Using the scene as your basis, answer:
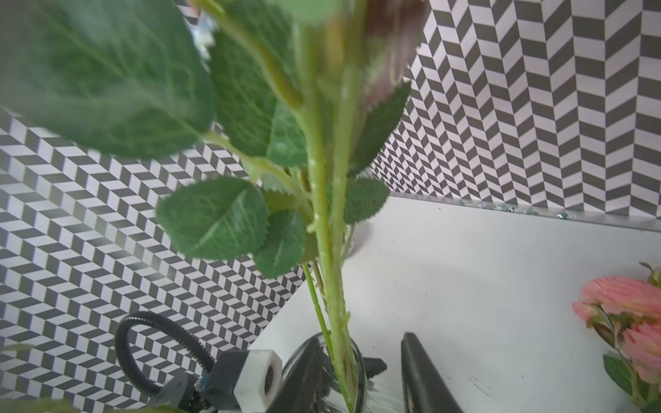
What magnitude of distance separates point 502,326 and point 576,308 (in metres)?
0.086

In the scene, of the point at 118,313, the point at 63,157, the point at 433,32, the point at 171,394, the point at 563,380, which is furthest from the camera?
the point at 118,313

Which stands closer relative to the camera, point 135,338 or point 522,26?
point 522,26

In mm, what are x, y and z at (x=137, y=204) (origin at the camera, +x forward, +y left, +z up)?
(503, 436, 13)

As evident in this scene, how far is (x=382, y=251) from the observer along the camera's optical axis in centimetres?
56.0

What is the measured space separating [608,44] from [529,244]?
262mm

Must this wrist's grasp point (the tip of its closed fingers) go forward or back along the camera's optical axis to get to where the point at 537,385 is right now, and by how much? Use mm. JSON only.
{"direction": "forward", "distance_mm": 174}

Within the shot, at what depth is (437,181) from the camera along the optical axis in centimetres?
53.3

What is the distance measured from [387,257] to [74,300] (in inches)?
26.41

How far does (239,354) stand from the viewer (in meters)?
0.188

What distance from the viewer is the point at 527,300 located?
1.089 ft

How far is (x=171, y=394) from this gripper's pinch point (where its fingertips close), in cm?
22.5

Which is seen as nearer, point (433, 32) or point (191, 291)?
point (433, 32)

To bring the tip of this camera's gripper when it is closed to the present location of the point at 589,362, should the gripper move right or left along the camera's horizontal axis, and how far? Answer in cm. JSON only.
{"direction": "right", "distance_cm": 28.0}

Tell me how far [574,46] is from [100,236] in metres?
0.819

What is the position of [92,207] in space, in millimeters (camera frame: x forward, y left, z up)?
(466, 494, 8)

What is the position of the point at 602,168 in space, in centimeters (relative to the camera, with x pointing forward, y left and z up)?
(31.1, -35.9, 5.4)

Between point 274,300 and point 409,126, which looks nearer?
point 409,126

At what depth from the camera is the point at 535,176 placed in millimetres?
378

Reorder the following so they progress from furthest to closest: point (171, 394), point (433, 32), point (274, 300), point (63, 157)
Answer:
point (274, 300) > point (63, 157) > point (433, 32) > point (171, 394)

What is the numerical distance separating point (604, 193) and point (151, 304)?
0.897 metres

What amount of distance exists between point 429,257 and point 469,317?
0.136 meters

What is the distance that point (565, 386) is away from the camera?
0.841ft

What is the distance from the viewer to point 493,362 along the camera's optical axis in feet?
0.995

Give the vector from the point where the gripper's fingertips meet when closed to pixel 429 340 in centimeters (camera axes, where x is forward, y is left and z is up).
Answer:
(26.8, -14.0, -13.8)

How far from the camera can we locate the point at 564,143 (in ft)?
1.053

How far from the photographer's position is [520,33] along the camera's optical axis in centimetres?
27.7
